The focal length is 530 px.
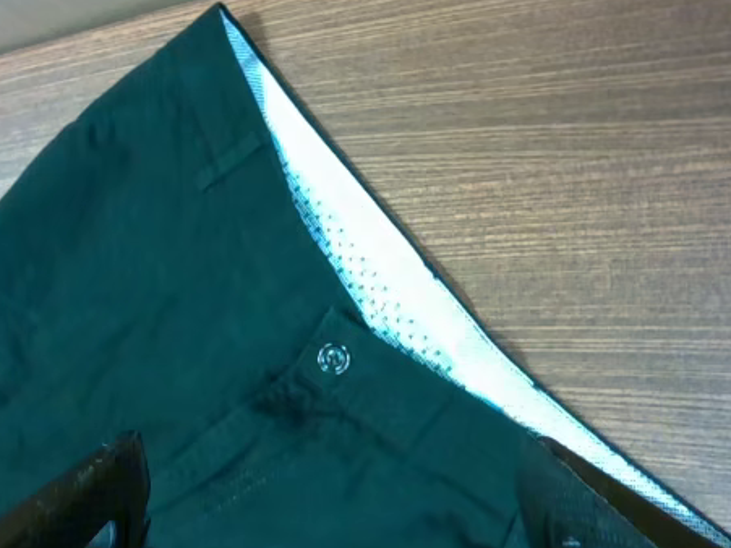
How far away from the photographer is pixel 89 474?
0.237ft

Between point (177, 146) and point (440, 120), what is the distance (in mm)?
146

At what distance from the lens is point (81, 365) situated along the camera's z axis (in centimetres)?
28.9

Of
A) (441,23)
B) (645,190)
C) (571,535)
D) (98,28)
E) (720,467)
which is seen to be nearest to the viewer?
(571,535)

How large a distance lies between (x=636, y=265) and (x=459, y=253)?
0.256 ft

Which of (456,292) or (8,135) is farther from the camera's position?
(8,135)

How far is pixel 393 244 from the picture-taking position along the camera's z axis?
0.267 m

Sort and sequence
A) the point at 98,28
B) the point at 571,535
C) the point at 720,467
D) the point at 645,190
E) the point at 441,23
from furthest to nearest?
the point at 98,28 → the point at 441,23 → the point at 645,190 → the point at 720,467 → the point at 571,535

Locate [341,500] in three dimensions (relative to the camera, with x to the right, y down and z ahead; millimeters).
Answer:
(-12, 106, 248)

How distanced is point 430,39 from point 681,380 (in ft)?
0.667

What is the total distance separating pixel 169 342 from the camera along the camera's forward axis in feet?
0.919

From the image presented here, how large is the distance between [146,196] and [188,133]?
43 millimetres

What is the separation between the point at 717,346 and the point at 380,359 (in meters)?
0.144

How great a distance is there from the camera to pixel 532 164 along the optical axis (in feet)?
0.841

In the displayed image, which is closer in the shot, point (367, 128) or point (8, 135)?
point (367, 128)

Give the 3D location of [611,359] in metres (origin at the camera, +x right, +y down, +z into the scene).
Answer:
(0.108, 0.037, 0.236)

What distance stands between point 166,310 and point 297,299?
0.246ft

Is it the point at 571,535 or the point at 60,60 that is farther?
the point at 60,60

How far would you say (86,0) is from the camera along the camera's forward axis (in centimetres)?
31.7

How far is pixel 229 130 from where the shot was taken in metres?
0.290

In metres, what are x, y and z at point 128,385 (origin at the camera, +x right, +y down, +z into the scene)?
(-0.130, 0.061, 0.283)

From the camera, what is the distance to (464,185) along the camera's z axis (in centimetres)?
26.3

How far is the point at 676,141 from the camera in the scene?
0.241 metres
